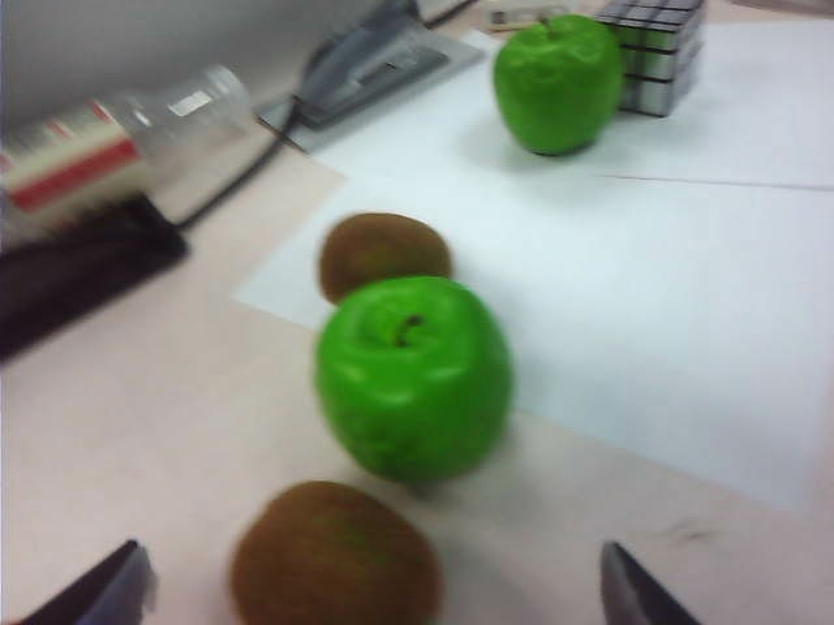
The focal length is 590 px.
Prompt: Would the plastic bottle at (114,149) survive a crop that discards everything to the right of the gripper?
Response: Yes

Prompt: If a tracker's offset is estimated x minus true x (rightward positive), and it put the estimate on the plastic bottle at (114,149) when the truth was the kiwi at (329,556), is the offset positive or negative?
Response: Negative

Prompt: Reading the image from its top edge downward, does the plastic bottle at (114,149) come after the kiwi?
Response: No

